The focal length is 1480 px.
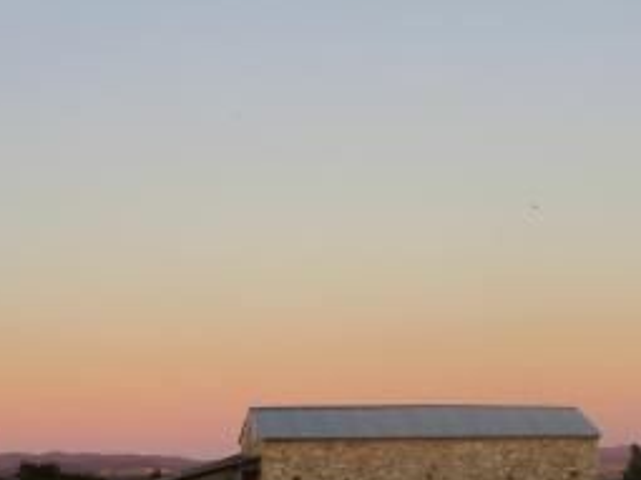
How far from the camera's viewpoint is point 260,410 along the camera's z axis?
139ft

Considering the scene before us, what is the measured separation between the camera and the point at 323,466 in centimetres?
4011

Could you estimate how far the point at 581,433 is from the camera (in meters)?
41.5

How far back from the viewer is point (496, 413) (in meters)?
43.2

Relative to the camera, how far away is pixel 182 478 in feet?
131

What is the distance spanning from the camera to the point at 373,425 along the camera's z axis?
136 ft

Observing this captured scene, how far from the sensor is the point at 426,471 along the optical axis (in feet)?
133
